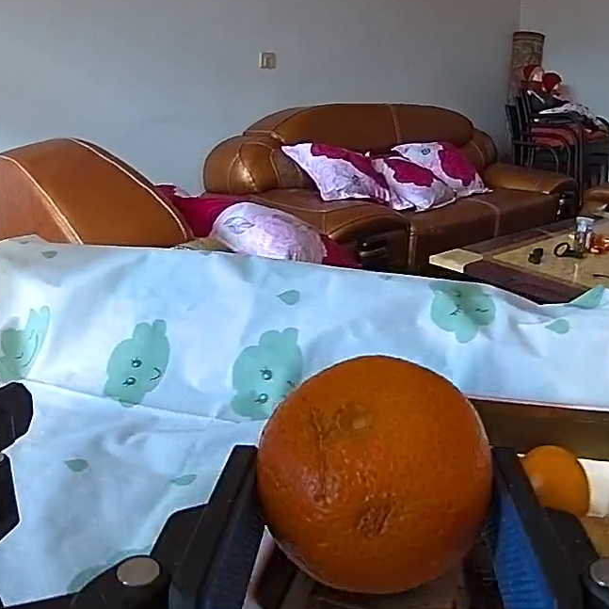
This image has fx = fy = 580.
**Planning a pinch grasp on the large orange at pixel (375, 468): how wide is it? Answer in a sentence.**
I'd estimate 0.042m.

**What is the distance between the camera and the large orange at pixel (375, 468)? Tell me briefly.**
Approximately 0.095m.

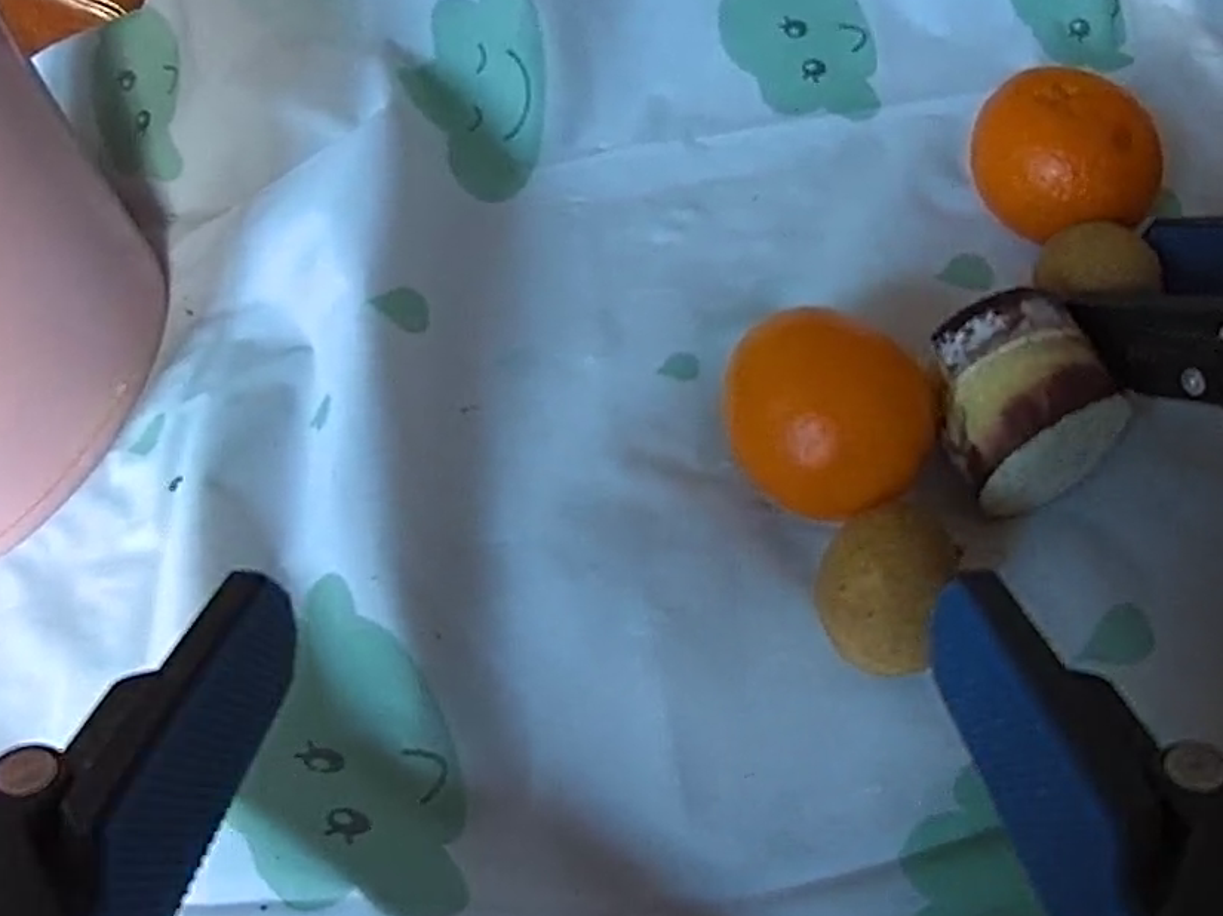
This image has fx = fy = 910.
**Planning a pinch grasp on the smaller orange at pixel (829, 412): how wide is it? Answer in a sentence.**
I'd estimate 0.037m.

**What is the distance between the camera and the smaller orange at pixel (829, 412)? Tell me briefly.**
Approximately 0.143m.

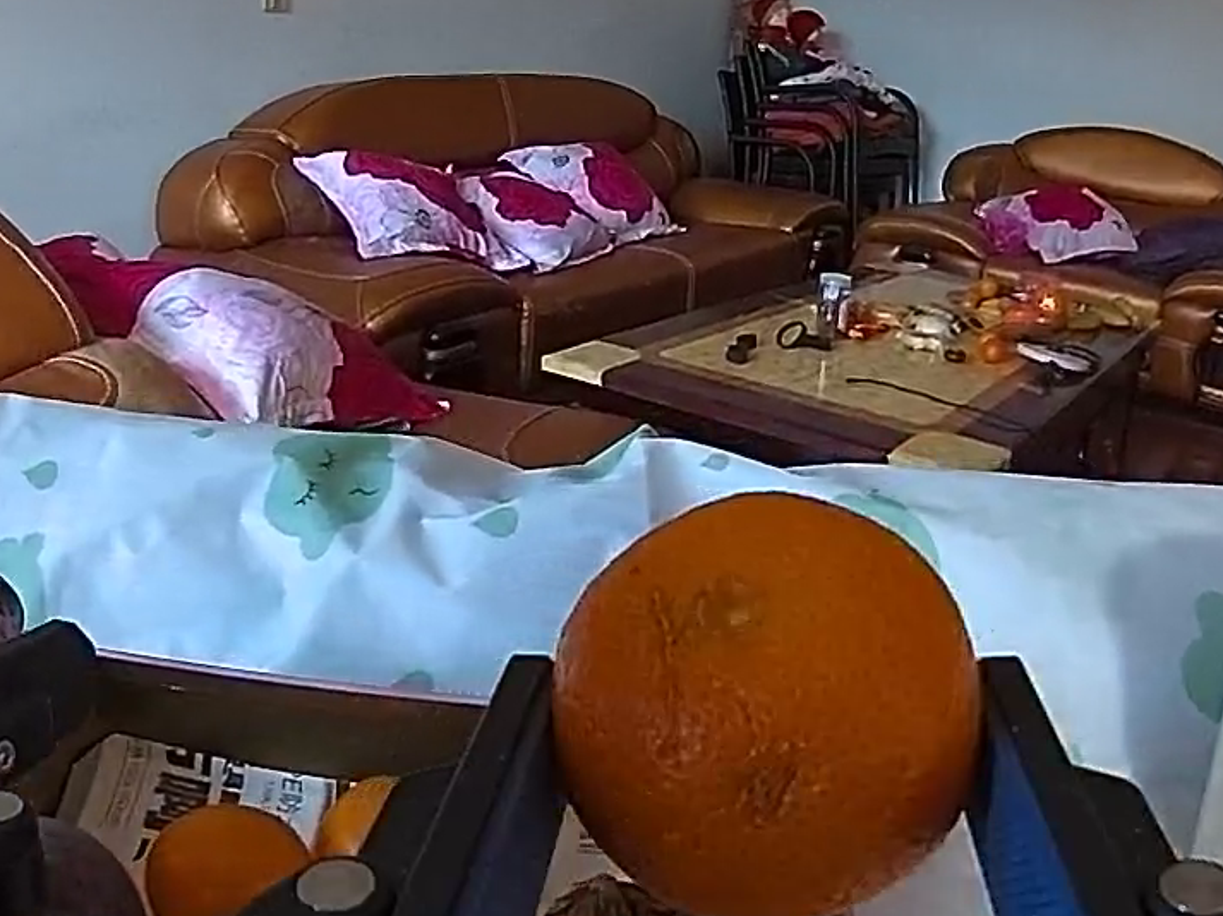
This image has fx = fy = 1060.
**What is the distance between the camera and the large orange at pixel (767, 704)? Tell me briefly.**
Approximately 0.095m.

